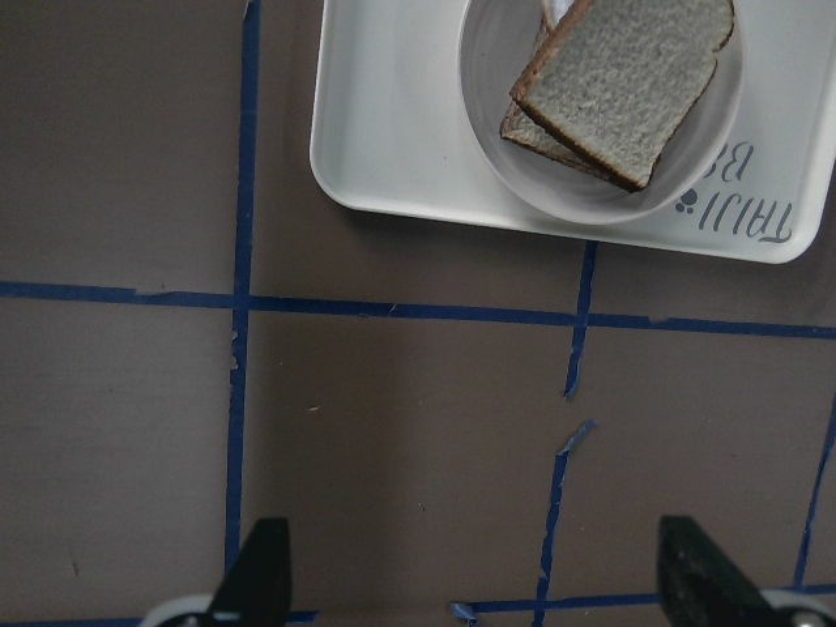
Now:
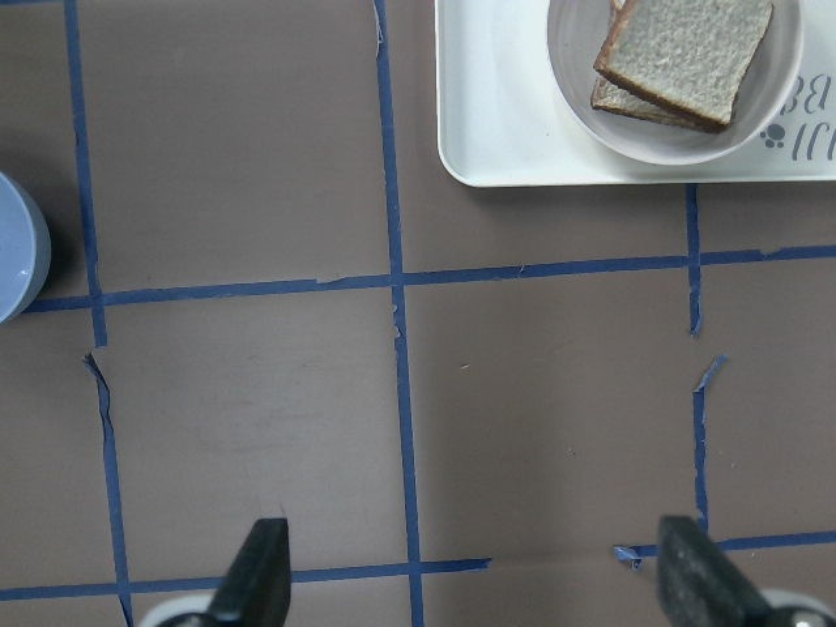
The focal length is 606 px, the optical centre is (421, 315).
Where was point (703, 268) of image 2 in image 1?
[588, 329]
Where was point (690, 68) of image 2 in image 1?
[616, 117]
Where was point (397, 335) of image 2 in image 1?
[235, 366]
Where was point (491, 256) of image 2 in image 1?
[359, 290]
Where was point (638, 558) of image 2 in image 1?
[473, 616]
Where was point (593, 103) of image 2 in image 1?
[503, 133]
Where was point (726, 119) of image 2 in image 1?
[643, 182]
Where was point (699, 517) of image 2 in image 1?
[541, 577]
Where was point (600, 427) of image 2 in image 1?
[452, 487]
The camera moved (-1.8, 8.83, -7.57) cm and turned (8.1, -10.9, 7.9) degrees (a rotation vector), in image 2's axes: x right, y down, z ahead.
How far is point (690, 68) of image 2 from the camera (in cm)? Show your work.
In image 1: (616, 117)
Lens distortion: small
Without the rotation = (616, 117) rotated by (-8.1, 10.9, -7.9) degrees = (717, 163)
Shift in y = 163 - 68 = 95 px
Pixels from centre = 163 - 315 = -152 px
Depth = (focal length × move down - pixels from centre × move ahead) / shift = (606 × 8.83 - (-152) × (-7.57)) / 95 = (5350.98 - 1150.64) / 95 = 4200.34 / 95 = 44.2 cm
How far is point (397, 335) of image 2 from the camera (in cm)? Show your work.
In image 1: (235, 366)
Lens distortion: small
Without the rotation = (235, 366) rotated by (-8.1, 10.9, -7.9) degrees = (367, 467)
Shift in y = 467 - 335 = 132 px
Pixels from centre = 467 - 315 = 152 px
Depth = (focal length × move down - pixels from centre × move ahead) / shift = (606 × 8.83 - 152 × (-7.57)) / 132 = (5350.98 - (-1150.64)) / 132 = 6501.62 / 132 = 49.3 cm
